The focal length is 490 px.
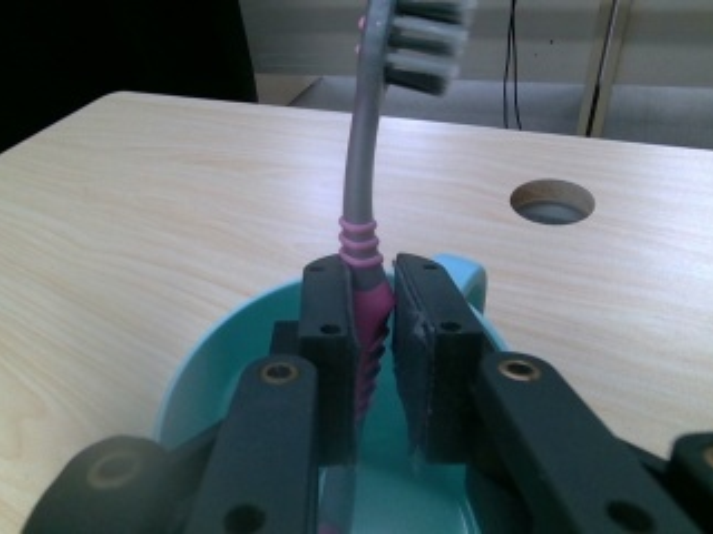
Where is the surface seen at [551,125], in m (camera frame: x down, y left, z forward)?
(-0.451, -0.618, 1.579)

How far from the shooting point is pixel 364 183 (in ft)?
0.306

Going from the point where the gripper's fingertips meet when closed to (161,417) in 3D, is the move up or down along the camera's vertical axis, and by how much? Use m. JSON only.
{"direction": "down", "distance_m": 0.023}

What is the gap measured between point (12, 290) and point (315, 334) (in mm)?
346

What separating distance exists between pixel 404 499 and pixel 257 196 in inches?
9.95

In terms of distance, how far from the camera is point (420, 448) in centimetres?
8.3

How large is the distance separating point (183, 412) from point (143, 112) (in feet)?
1.696

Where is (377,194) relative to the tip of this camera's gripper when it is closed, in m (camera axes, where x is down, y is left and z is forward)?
(-0.059, -0.013, 0.241)

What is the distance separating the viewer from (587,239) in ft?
0.956

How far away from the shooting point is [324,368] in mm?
76

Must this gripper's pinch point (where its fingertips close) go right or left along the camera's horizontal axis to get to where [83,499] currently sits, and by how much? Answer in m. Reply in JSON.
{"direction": "left", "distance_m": 0.031}

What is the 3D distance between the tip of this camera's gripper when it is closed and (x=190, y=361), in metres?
0.051

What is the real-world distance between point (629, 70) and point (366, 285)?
154.5cm

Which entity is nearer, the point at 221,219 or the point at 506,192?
the point at 506,192

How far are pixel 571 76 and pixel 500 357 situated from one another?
5.130ft

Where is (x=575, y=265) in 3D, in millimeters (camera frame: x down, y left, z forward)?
(-1, -121, 277)

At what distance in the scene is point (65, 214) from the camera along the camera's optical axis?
39.4cm

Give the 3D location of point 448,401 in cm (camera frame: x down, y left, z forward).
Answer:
(2.2, -1.5, 7.9)

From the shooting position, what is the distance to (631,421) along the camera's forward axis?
20.7 centimetres

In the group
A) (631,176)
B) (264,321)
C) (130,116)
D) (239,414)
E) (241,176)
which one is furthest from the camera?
(130,116)

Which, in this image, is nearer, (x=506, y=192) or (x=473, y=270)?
(x=473, y=270)

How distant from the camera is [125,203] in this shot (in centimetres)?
39.5

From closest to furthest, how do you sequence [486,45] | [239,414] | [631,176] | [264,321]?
1. [239,414]
2. [264,321]
3. [631,176]
4. [486,45]

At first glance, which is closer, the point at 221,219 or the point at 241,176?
the point at 221,219

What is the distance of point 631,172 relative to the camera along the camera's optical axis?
0.332m

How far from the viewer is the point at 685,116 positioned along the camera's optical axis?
1.618 m

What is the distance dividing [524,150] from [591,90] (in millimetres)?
1242
